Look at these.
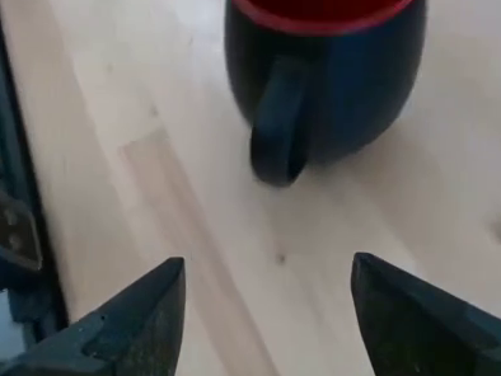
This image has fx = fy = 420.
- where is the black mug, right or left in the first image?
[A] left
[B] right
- B
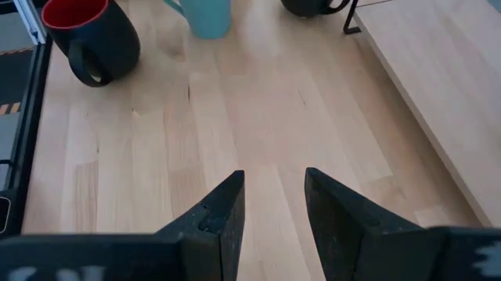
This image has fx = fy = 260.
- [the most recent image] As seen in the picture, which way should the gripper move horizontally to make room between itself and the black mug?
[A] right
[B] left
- A
